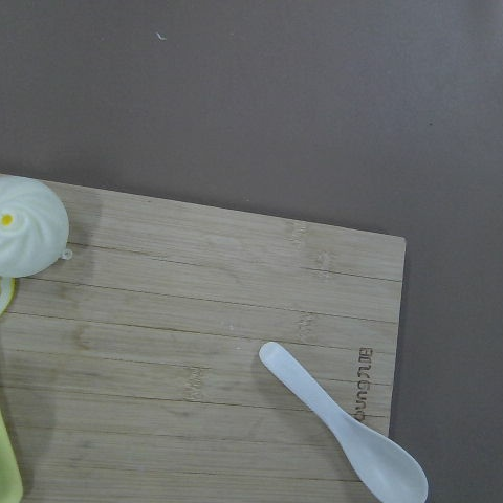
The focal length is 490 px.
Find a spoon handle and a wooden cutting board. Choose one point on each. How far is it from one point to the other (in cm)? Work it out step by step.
Spoon handle: pixel (275, 356), depth: about 33.0 cm
Wooden cutting board: pixel (137, 395), depth: about 31.9 cm
Gap across the image: about 9.3 cm
Depth gap = 33.0 - 31.9 = 1.1 cm
Total distance = sqrt(gap across the image^2 + depth gap^2) = sqrt(9.3^2 + 1.1^2) = 9.4 cm
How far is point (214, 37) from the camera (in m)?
0.37
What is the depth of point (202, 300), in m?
0.33
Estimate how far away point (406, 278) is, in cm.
37.8
